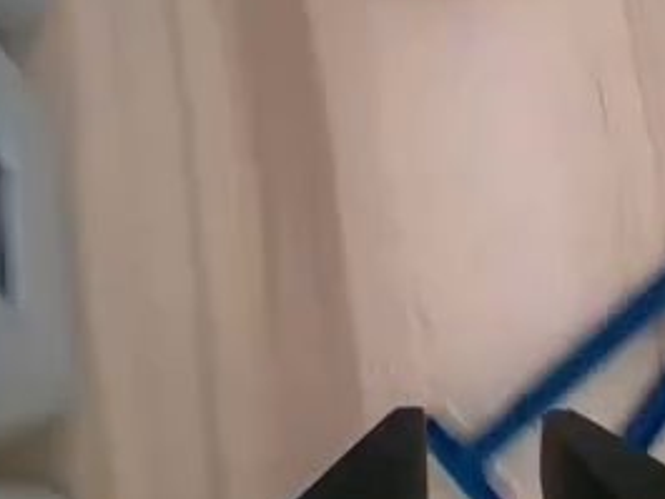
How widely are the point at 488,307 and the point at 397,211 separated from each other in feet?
0.149

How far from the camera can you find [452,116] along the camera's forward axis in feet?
0.946

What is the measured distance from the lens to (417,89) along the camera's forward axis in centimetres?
29.2

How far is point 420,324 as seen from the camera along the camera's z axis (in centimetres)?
27.3

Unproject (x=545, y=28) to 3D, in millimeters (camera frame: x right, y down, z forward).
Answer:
(77, -79, 292)

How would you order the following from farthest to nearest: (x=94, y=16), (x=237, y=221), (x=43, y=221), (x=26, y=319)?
(x=94, y=16)
(x=237, y=221)
(x=43, y=221)
(x=26, y=319)

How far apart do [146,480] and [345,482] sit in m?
0.208

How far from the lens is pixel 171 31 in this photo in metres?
0.305

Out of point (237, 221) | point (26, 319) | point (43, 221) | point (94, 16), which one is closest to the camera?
point (26, 319)

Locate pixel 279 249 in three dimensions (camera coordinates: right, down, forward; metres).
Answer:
(-0.017, 0.000, 0.284)

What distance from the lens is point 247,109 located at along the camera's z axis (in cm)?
29.6

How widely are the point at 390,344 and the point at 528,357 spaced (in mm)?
47

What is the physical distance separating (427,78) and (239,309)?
0.105m

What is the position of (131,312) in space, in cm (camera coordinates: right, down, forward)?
(-6.8, 2.2, 28.4)

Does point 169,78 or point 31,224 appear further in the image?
point 169,78

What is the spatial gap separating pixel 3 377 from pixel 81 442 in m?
0.064

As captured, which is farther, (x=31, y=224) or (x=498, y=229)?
(x=498, y=229)

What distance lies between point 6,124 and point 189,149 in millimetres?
66

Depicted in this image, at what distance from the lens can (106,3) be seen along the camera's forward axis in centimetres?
31.0

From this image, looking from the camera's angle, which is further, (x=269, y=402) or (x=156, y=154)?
(x=156, y=154)

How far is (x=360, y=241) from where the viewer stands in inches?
11.09

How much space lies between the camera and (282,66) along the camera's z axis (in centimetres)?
29.8

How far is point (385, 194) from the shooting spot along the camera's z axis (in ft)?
0.933
